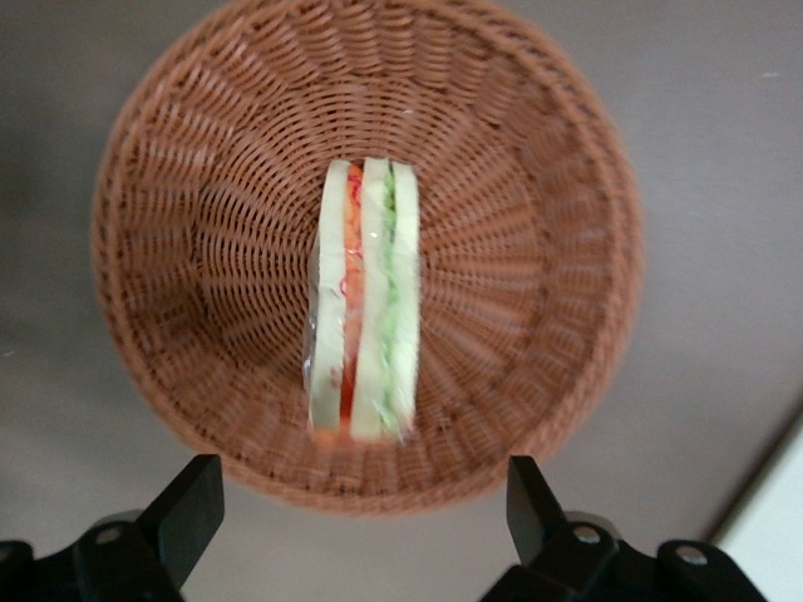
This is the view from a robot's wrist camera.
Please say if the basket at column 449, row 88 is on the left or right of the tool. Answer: right
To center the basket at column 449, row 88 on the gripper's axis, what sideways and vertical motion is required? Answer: right by 3.8 cm and up by 15.4 cm
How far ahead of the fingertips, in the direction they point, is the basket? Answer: 13.3 cm
